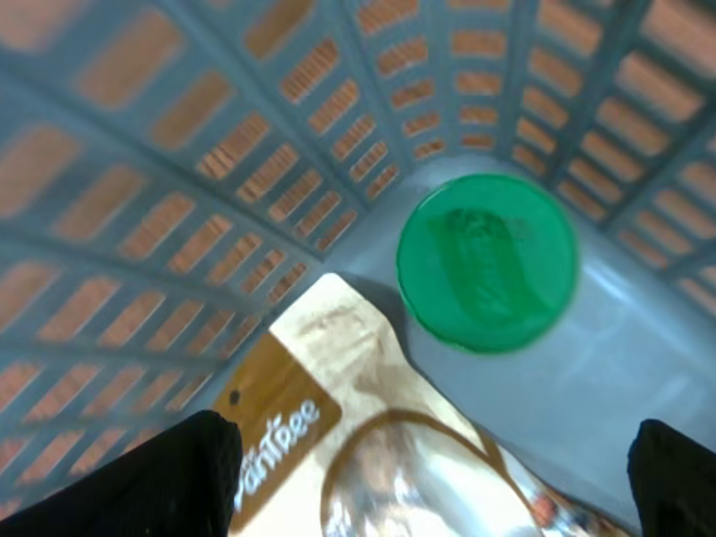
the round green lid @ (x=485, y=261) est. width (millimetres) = 64
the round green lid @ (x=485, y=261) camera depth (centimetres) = 17.6
